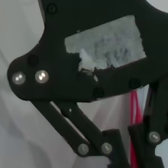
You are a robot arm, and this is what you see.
Please identify which of the point at (58,152) and the point at (122,44) is nearest the camera.
Answer:
the point at (122,44)
What's the range from the camera to the point at (126,78) in m? Roughly is fine.
Answer:
around 0.19 metres
From the camera, how far is the point at (62,87) in m? Roughly is fine.
Answer:
around 0.18 metres
Camera-to-point at (47,123) range in m? Roughly is fine.
Answer:
around 0.30 metres
From the camera, how far is the point at (21,144) in m? Roughly is fine.
Answer:
around 0.28 metres
The point at (146,18): less than 0.09 metres from camera? Yes or no?
Answer:
no
